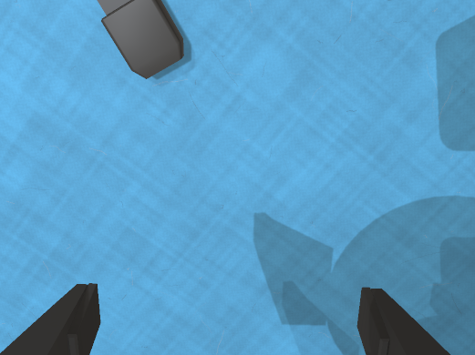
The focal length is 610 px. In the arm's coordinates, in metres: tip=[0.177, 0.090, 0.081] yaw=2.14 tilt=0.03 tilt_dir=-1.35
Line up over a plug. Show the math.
Plug: at (142, 32)
Where the gripper would land: (241, 141)
Offset right in the picture ≈ -0.040 m
Offset up in the picture ≈ 0.048 m
Picture right, in the arm's axes = (cos(yaw), sin(yaw)) = (cos(2.14), sin(2.14)) = (-0.539, 0.842)
Picture up, in the arm's axes = (-sin(yaw), cos(yaw)) = (-0.842, -0.539)
Move = offset right × picture right + offset up × picture up = -0.040 × (-0.539, 0.842) + 0.048 × (-0.842, -0.539) = (-0.019, -0.060) m
Target = tip + move = (0.177, 0.090) + (-0.019, -0.060) = (0.158, 0.030) m
Length of the move = √((-0.019)² + (-0.060)²) = 0.063 m
Lined up already (within 0.02 m)? 0.063 ≥ 0.02, so no
